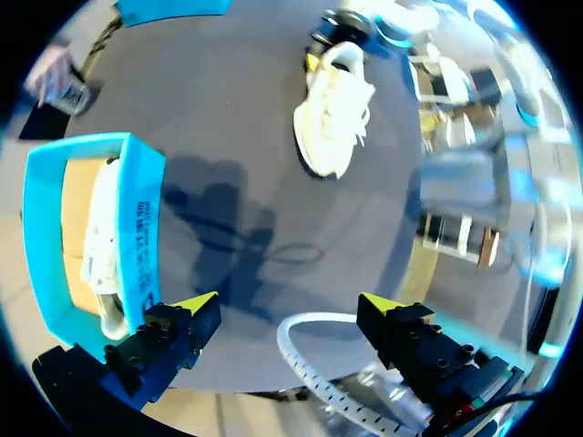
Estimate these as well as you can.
Q: Distance from camera to the box near 137,209: does it exceed 16 in?
A: No
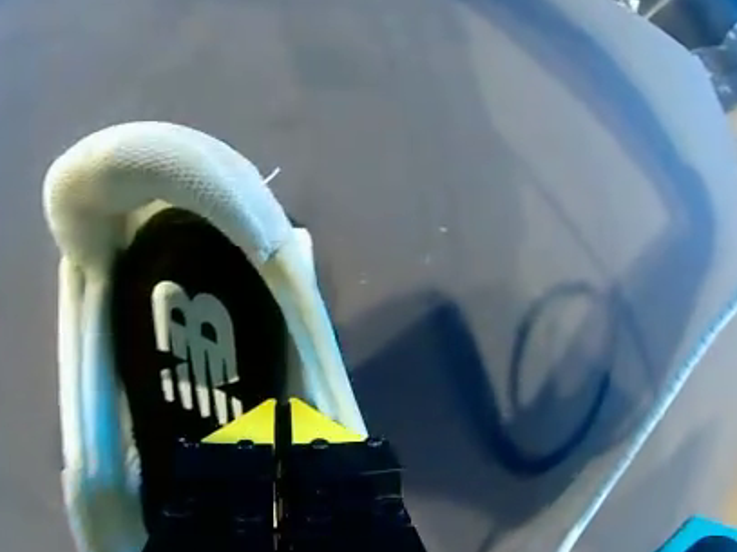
Q: Distance from camera to point 261,35: does it exceed 18 in?
A: No
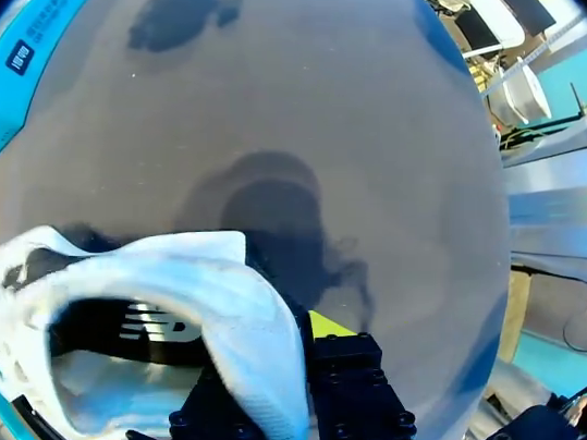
Q: Distance from camera to point 108,161: does it exceed 3 in?
A: Yes
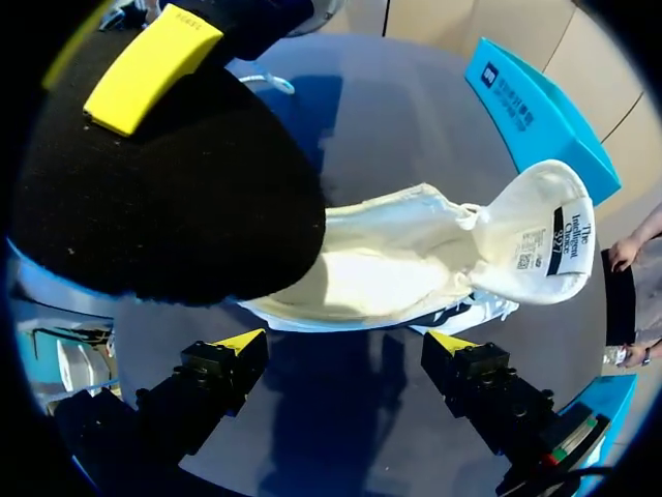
Q: Distance from camera to point 294,422: does it exceed 9.6 in?
A: No
